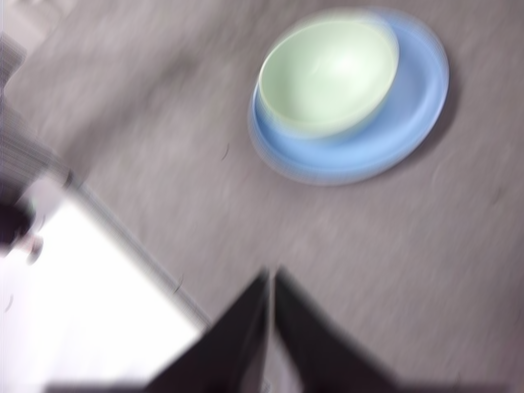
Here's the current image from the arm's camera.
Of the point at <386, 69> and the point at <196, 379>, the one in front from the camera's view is the point at <196, 379>.
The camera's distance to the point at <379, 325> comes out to 31.2cm.
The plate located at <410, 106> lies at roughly 37.5cm from the camera.
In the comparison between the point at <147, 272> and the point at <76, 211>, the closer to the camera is the point at <147, 272>.
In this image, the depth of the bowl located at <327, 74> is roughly 41.5cm.
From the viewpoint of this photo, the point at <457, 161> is 34.0cm away.
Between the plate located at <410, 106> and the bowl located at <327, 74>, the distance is 9.8cm.
